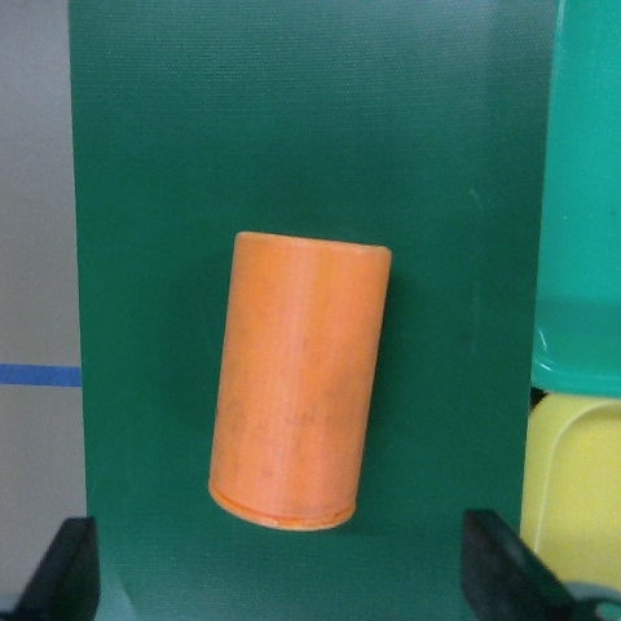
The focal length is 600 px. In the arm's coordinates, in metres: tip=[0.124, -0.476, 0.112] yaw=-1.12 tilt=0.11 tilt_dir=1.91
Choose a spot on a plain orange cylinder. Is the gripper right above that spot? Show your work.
Plain orange cylinder: pixel (304, 311)
Going straight down, the gripper lands at: (277, 507)
Error right in the image ≈ 0.008 m
Error up in the image ≈ 0.056 m
Image right, in the arm's axes = (cos(yaw), sin(yaw)) = (cos(-1.12), sin(-1.12)) = (0.436, -0.900)
Image up, in the arm's axes = (-sin(yaw), cos(yaw)) = (0.900, 0.436)
Move = error right * image right + error up * image up = 0.008 * (0.436, -0.900) + 0.056 * (0.900, 0.436) = (0.054, 0.017) m
Goal = tip + move = (0.124, -0.476) + (0.054, 0.017) = (0.178, -0.459) m
Length of the move = sqrt(0.054^2 + 0.017^2) = 0.057 m
Lined up (within 0.02 m)? 0.057 >= 0.02, so no
